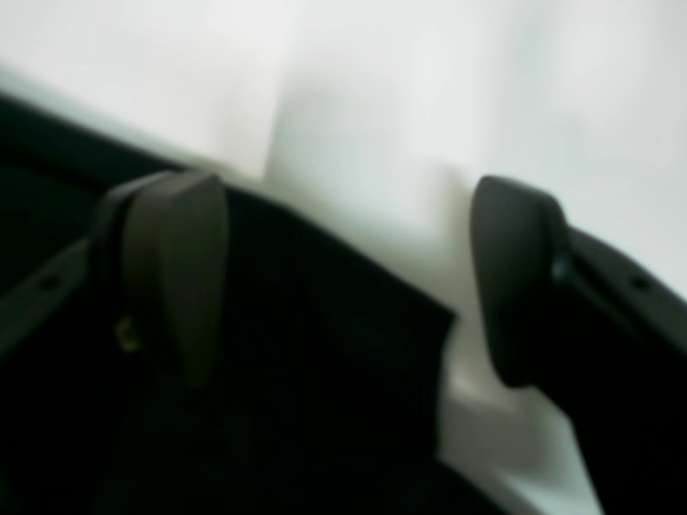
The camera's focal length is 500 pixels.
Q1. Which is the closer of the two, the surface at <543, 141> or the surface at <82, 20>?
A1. surface at <543, 141>

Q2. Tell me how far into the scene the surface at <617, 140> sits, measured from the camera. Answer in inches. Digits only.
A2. 5.8

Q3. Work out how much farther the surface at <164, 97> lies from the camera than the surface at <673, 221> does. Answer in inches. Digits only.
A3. 1.6

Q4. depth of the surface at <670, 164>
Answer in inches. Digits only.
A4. 5.7

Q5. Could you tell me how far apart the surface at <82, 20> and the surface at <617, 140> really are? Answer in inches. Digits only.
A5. 7.8

